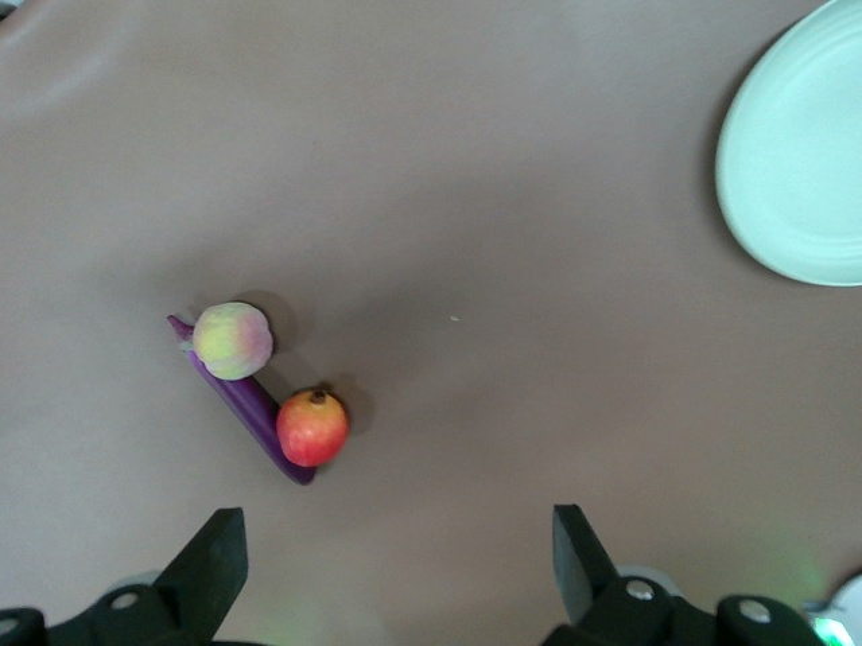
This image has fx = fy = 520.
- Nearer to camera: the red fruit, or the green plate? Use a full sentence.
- The red fruit and the green plate differ in depth, and the closer of them is the green plate.
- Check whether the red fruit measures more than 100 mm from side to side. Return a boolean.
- False
